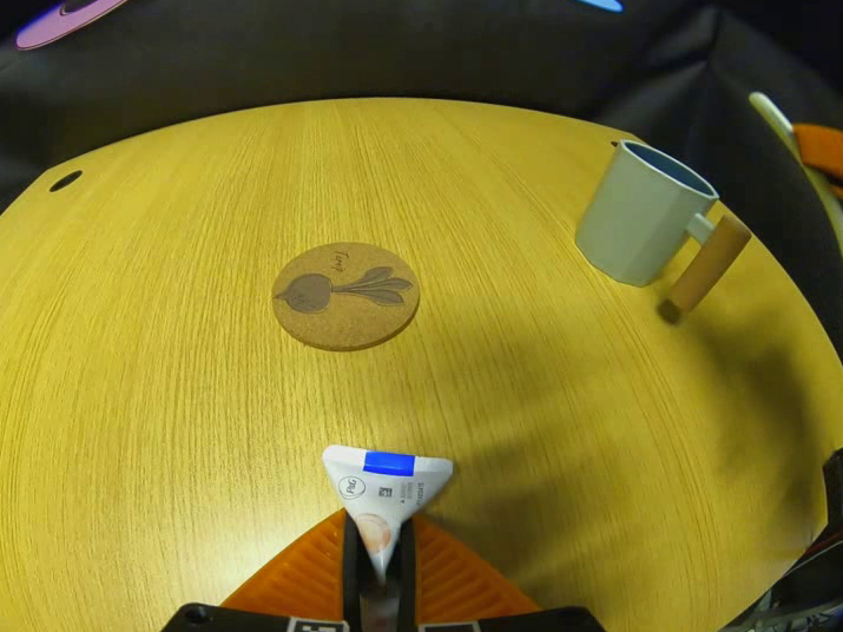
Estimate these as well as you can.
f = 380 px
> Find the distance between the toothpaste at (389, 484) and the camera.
Somewhere near 13.1 cm.
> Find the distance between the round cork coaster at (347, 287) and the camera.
Somewhere near 20.9 cm.
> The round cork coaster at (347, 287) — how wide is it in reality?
It measures about 8.3 cm.
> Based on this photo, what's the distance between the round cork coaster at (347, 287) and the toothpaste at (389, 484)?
Just about 12.9 cm.
